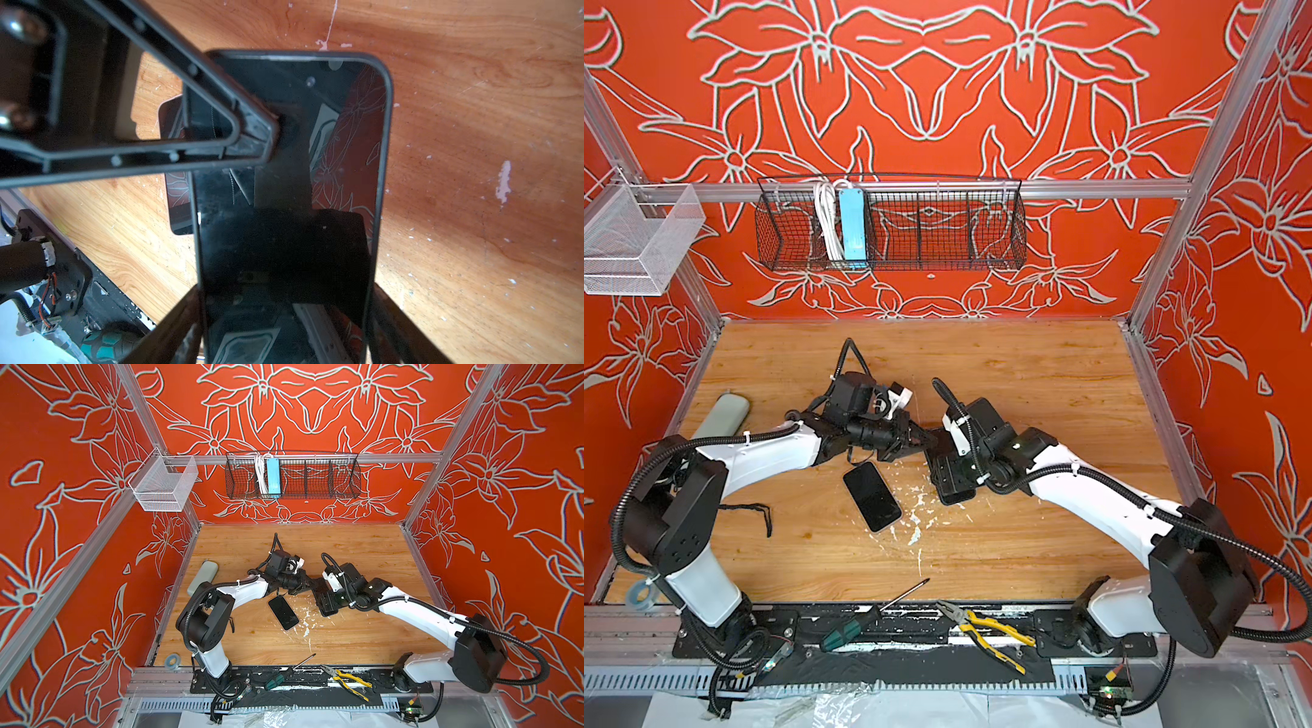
Question: In 3D, how far are the fingertips from the phone case at column 284, row 237 in metres?
Answer: 0.03 m

